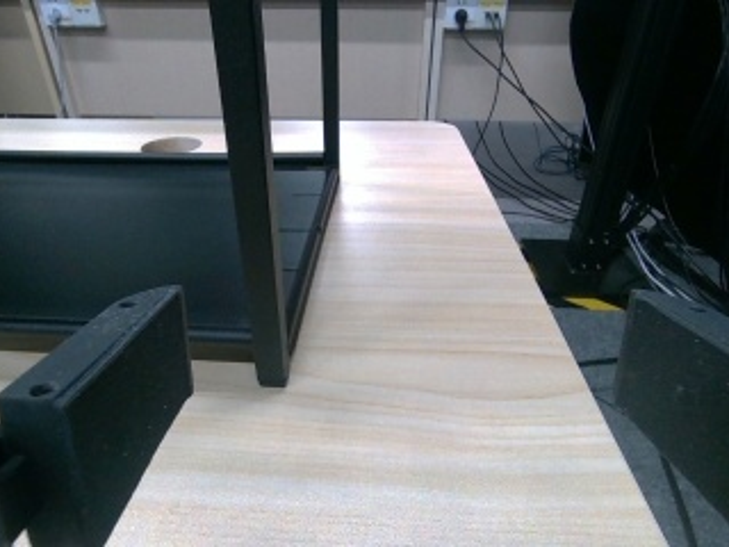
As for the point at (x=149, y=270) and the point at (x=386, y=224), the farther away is the point at (x=386, y=224).
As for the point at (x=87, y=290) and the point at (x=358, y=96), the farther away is the point at (x=358, y=96).
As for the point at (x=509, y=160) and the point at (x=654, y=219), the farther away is the point at (x=509, y=160).
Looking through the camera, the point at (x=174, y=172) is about 25.7 cm away.
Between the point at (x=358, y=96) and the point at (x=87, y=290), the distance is 146.2 cm.
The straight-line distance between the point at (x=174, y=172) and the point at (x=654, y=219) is 139.4 cm.
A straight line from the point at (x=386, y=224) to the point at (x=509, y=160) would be 147.0 cm long.
